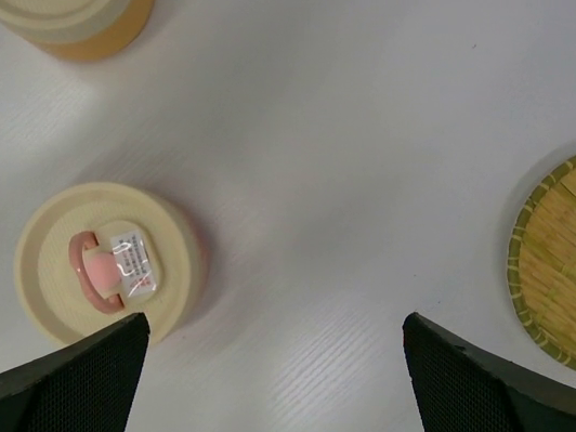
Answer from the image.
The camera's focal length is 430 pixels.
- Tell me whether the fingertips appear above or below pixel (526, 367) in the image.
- Above.
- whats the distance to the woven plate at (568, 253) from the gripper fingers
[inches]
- Approx. 11.3in.
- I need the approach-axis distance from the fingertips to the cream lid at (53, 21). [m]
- Approx. 0.209m.
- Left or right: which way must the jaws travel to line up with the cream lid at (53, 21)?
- Left.
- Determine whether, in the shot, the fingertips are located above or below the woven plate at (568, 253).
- Below.
